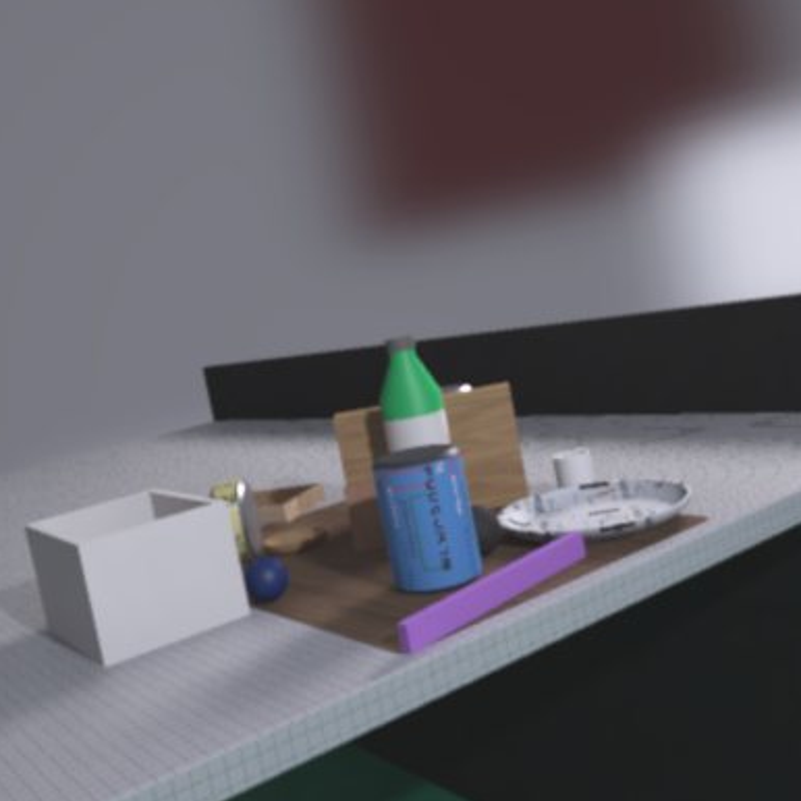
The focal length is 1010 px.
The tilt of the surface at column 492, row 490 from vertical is 0°.
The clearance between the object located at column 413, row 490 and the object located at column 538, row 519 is 5.0 cm.
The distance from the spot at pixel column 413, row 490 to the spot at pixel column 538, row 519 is 21.0 cm.
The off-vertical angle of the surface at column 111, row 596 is 0°.
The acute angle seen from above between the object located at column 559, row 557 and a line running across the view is 46°.
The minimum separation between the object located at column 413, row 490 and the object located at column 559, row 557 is 4.6 cm.
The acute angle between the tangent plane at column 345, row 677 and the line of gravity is 90°.
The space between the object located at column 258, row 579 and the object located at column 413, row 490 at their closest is 9.5 cm.
